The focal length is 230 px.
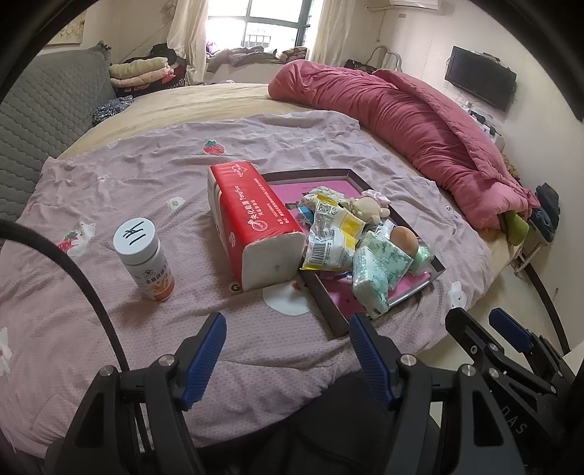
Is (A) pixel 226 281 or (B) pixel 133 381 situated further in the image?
(A) pixel 226 281

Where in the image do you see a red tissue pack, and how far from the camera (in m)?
[256,223], 0.234 m

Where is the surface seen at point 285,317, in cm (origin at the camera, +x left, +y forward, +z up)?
(0.4, 25.9, -7.4)

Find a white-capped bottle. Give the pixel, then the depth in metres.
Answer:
(144,256), 0.186 metres

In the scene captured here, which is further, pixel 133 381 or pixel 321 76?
pixel 321 76

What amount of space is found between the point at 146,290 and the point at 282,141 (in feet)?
1.718

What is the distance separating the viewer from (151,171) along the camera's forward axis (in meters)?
0.420

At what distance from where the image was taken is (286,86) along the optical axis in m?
0.920

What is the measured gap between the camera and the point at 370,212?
0.330 m

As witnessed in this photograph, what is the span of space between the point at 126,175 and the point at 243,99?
832 millimetres

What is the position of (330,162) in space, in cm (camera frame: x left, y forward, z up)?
(-10.6, 53.2, 23.7)

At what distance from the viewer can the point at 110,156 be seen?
44.5 centimetres

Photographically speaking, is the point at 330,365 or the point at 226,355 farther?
the point at 330,365

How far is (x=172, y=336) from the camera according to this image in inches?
8.66

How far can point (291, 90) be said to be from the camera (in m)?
0.927

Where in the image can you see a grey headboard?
(40, 121)

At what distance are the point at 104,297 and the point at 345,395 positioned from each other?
0.335 meters

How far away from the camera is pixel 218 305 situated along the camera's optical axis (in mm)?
252

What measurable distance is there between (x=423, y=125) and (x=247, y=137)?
60.2 cm

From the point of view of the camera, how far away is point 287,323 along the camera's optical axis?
254 mm
